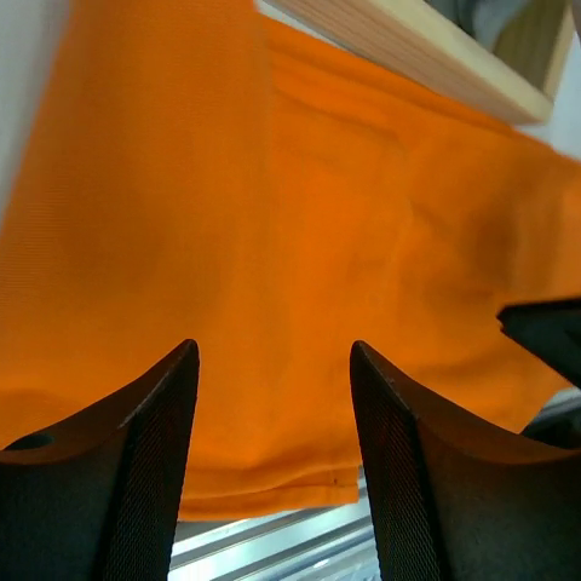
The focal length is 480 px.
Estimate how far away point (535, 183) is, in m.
0.378
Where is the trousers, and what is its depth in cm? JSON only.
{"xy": [259, 218], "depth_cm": 24.0}
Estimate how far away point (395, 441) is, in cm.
9.0
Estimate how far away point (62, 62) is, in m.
0.190
